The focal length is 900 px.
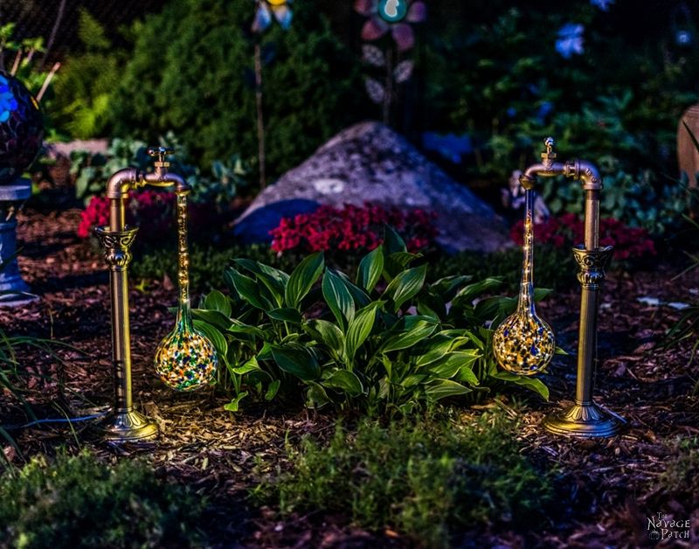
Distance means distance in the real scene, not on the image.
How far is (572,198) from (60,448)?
510 cm

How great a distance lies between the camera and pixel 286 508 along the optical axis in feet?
9.42

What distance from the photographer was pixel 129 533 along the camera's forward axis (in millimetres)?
2654

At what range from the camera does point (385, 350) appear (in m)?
3.51

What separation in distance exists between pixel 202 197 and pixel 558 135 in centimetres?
351

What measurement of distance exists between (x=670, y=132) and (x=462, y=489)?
21.6ft

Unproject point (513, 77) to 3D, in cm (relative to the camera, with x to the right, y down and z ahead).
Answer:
(161, -194, 880)

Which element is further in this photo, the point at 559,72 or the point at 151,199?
the point at 559,72

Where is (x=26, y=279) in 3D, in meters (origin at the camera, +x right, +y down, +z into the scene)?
(-2.08, 0.03, 5.77)

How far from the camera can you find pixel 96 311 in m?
5.12

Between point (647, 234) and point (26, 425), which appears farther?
point (647, 234)

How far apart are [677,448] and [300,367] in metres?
1.42

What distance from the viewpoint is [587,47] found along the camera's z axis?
978cm

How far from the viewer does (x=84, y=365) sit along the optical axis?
4.21m

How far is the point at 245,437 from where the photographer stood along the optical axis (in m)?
3.49

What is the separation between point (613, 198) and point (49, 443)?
4.88 meters

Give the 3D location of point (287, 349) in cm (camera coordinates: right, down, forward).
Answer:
(-24, 29, 350)

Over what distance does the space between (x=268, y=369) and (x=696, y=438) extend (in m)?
1.70

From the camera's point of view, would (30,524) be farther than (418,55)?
No

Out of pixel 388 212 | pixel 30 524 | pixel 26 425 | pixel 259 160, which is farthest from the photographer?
pixel 259 160

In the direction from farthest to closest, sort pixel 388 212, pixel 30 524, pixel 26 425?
1. pixel 388 212
2. pixel 26 425
3. pixel 30 524

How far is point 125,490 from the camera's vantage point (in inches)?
107

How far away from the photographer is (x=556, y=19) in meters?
9.52
